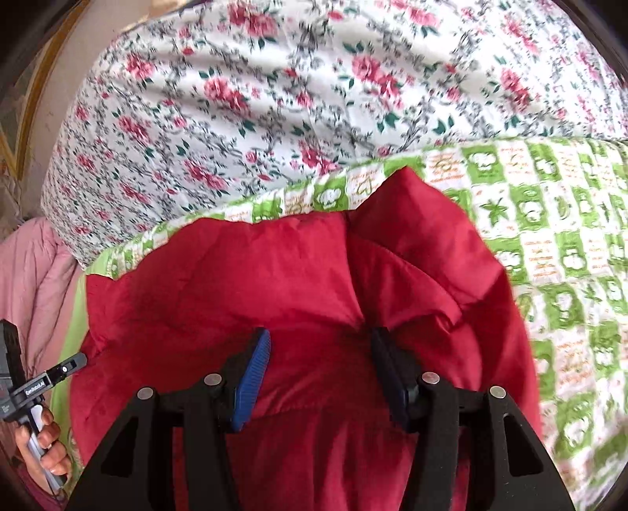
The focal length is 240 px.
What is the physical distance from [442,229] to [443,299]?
0.115 ft

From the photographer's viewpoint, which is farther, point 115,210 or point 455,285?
point 115,210

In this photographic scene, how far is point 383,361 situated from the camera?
0.295ft

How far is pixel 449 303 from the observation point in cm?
9.9

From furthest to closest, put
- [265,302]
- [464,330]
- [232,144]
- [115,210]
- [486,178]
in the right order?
1. [115,210]
2. [232,144]
3. [486,178]
4. [265,302]
5. [464,330]

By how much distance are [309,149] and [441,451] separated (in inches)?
10.42

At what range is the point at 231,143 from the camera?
23.2cm

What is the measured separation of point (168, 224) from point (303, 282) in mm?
306

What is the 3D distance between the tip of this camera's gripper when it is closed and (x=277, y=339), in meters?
0.024

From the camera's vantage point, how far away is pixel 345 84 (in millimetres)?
171

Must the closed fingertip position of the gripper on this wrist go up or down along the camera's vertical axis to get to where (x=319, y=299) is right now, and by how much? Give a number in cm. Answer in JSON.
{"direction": "up", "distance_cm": 2.1}

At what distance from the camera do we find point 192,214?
1.004 ft

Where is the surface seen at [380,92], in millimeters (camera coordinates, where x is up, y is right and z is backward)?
(162, 57, -173)

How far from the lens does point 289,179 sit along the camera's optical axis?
269mm

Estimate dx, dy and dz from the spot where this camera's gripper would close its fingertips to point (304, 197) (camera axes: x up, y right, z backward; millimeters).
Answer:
(113, -16, -124)

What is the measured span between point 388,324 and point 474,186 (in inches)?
6.22

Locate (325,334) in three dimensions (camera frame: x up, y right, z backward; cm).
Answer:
(-3.3, 0.4, -12.0)

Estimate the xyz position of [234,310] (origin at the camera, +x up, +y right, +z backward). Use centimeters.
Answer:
(-2.2, -4.4, -12.1)

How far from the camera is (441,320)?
9.8 cm

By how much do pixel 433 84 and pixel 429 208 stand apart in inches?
6.03

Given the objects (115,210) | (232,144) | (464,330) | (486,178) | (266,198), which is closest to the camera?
(464,330)

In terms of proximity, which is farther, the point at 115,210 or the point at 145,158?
the point at 115,210

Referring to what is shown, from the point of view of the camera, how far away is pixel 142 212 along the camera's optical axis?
1.049 feet

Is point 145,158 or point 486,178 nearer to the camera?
point 486,178

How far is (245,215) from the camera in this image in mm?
276

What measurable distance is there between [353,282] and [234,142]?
0.214 m

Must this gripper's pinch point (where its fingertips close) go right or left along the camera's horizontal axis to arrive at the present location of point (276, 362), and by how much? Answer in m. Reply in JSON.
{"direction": "left", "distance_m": 0.022}
